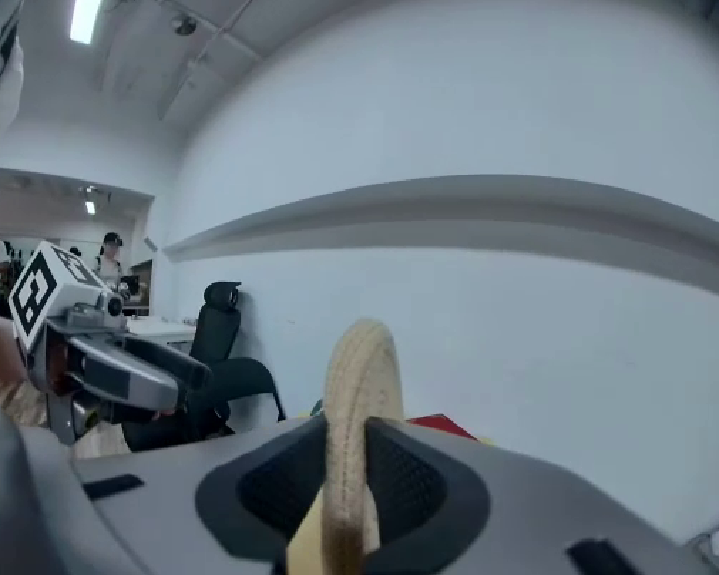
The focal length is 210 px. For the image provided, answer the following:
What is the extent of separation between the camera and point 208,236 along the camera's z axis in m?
1.444

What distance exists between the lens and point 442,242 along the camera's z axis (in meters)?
0.687

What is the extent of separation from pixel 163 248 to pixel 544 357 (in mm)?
3304

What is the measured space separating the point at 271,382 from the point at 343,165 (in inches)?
41.10

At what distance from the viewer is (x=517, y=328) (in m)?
0.550

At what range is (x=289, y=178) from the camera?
2.838 ft

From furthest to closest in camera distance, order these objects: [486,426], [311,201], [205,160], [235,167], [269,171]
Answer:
[205,160] > [235,167] > [269,171] > [311,201] > [486,426]

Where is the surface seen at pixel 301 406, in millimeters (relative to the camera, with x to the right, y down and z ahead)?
(-282, 576, 926)

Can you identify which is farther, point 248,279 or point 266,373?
point 248,279

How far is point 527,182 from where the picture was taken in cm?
46.7

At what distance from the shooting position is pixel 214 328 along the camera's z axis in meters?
1.033

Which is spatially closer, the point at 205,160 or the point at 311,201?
the point at 311,201

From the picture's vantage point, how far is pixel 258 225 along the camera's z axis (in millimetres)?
1144

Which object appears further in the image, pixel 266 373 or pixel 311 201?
pixel 266 373

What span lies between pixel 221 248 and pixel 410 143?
1.442m

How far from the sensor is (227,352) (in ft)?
3.064

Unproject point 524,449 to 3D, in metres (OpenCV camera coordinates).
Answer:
(0.532, 0.487, 0.473)

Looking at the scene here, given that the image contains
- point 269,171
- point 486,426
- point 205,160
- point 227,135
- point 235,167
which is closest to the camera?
point 486,426

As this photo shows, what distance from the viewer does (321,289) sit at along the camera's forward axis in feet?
3.007

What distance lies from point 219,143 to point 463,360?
2.183m

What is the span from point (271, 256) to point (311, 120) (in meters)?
0.702

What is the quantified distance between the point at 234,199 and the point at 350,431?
4.514 feet

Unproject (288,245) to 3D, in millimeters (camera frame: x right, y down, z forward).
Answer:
(-354, -216, 1047)
